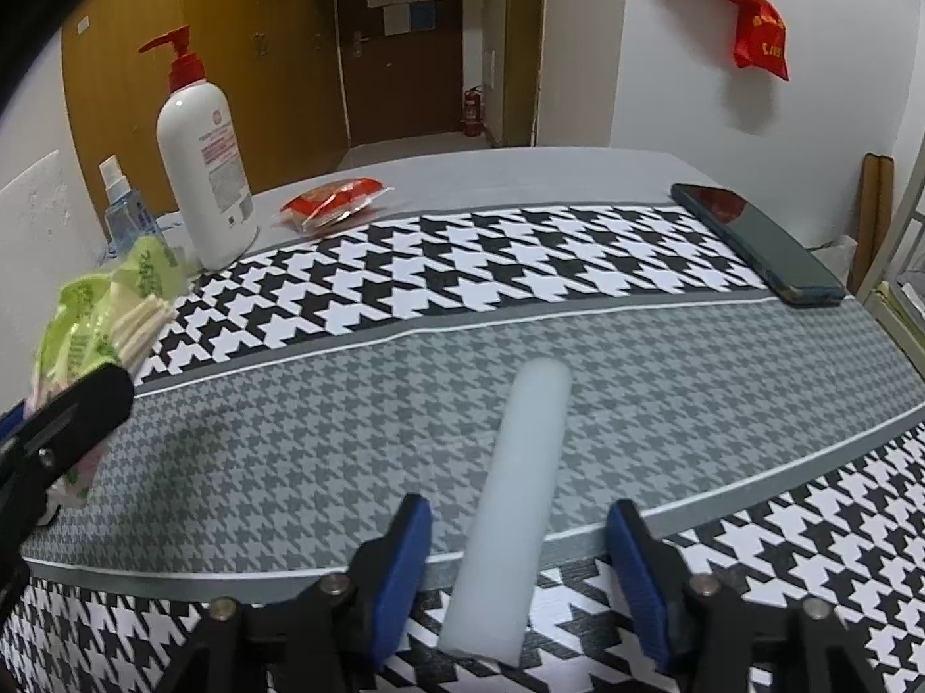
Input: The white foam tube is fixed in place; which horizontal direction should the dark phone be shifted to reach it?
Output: left
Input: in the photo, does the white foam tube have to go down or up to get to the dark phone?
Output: up
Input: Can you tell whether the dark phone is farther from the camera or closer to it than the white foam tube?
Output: farther
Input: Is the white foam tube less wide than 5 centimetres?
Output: yep
